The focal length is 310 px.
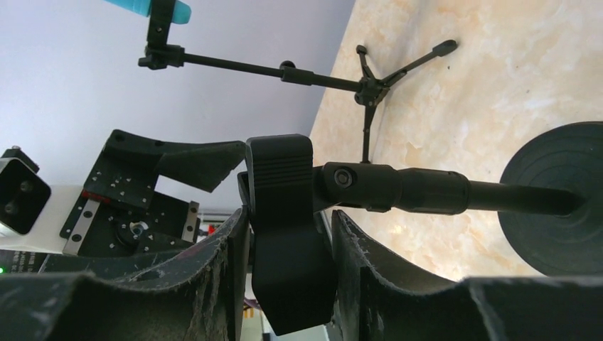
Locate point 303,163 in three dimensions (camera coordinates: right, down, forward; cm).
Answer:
(0.1, -0.4, 12.4)

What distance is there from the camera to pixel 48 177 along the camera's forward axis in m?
0.717

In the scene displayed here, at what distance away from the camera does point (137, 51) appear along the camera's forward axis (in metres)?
0.575

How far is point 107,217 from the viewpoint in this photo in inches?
9.67

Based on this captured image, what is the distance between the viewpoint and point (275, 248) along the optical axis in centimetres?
12.1

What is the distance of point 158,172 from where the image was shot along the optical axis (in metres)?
0.276

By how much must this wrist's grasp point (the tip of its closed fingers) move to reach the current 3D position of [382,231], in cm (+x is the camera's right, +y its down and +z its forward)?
(11.6, 6.1, 27.7)

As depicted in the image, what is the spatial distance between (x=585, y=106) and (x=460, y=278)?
0.583ft

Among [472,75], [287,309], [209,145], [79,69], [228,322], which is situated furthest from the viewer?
[79,69]

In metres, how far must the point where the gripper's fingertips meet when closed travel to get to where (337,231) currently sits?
0.038

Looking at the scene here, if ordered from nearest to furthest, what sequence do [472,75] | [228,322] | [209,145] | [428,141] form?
[228,322], [209,145], [472,75], [428,141]

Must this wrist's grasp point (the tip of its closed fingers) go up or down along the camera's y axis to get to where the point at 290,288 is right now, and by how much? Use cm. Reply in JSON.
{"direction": "down", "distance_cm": 2.0}

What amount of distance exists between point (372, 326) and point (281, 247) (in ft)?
0.208

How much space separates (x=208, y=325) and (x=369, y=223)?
0.415m

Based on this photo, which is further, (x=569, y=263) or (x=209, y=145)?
(x=209, y=145)

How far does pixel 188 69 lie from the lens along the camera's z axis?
617mm

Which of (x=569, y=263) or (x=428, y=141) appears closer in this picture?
(x=569, y=263)

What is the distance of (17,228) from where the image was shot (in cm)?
20.7

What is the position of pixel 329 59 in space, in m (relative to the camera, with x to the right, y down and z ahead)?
(0.060, -0.243, 0.658)

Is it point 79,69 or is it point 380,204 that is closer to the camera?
point 380,204

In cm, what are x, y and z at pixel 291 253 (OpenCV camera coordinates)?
(-0.4, 3.1, 11.9)

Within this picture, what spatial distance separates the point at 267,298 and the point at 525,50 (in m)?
0.283

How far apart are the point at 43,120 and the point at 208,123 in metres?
0.327

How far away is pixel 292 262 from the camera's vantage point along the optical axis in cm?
11.5

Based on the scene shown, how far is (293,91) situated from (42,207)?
1.792ft

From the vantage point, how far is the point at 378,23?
469 mm

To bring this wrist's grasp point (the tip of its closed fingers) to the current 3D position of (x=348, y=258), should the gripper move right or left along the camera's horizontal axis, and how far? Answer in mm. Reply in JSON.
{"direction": "right", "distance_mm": 18}
